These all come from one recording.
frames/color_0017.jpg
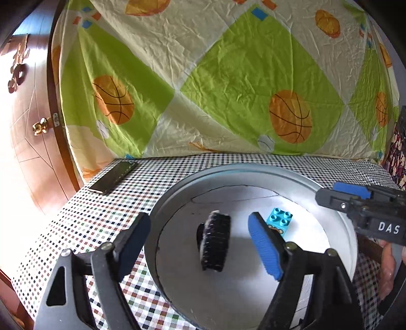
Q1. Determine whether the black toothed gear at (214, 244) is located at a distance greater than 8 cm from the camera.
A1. yep

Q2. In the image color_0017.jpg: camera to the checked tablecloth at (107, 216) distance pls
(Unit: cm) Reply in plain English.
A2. The depth of the checked tablecloth at (107, 216) is 25.7 cm.

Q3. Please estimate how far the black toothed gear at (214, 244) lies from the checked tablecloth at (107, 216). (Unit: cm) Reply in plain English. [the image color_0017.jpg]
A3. As the crow flies, the black toothed gear at (214, 244) to the checked tablecloth at (107, 216) is 21.9 cm.

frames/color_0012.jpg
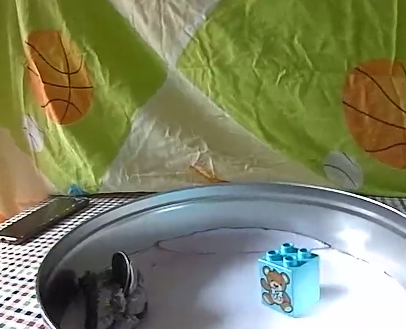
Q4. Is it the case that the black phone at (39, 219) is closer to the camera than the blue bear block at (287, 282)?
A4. nope

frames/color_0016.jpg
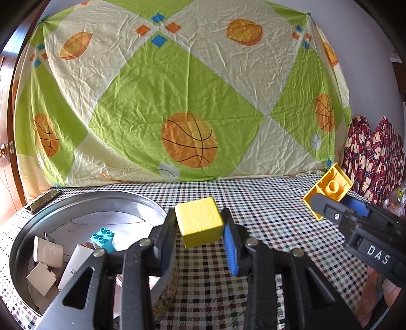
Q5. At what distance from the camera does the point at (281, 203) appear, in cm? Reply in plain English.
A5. In camera coordinates, the point at (281, 203) has a depth of 34.2 cm.

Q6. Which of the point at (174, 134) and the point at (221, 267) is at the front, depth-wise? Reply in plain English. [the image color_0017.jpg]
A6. Between the point at (174, 134) and the point at (221, 267), the lens is nearest to the point at (221, 267).

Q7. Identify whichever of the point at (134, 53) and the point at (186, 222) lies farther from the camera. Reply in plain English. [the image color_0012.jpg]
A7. From the camera's viewpoint, the farther of the point at (134, 53) and the point at (186, 222) is the point at (134, 53).

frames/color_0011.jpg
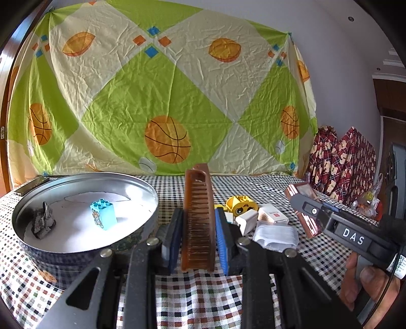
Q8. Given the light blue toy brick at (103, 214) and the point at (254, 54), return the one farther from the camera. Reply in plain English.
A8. Of the light blue toy brick at (103, 214) and the point at (254, 54), the one sitting further away is the point at (254, 54).

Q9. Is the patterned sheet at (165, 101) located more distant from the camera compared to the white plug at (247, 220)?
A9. yep

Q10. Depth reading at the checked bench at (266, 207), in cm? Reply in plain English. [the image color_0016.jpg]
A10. The estimated depth of the checked bench at (266, 207) from the camera is 32.8 cm.

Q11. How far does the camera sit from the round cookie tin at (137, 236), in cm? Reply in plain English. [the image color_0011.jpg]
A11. The round cookie tin at (137, 236) appears at a camera distance of 14.4 cm.

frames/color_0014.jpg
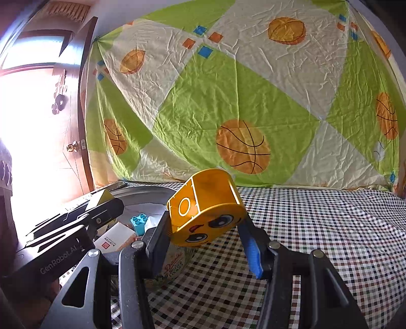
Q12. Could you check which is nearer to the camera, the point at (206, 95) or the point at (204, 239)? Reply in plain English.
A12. The point at (206, 95) and the point at (204, 239) differ in depth, and the closer of them is the point at (204, 239).

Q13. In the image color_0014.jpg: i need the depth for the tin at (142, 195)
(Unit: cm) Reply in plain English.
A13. The tin at (142, 195) is at a depth of 37.1 cm.

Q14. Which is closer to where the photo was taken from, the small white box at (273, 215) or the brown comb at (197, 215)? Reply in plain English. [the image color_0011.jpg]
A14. Comparing the small white box at (273, 215) and the brown comb at (197, 215), the smaller distance from the camera belongs to the brown comb.

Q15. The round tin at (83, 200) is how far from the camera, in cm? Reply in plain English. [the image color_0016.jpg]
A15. The distance from the camera to the round tin at (83, 200) is 25.1 cm.

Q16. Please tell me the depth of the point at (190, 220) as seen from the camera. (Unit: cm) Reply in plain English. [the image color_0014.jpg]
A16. The estimated depth of the point at (190, 220) from the camera is 8.8 cm.

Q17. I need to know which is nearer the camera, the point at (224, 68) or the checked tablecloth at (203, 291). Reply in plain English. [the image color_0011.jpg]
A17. Measured from the camera, the closer of the point at (224, 68) and the checked tablecloth at (203, 291) is the checked tablecloth at (203, 291).

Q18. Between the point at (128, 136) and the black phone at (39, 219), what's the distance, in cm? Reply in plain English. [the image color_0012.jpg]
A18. Measured point to point, the point at (128, 136) and the black phone at (39, 219) are 18.2 cm apart.

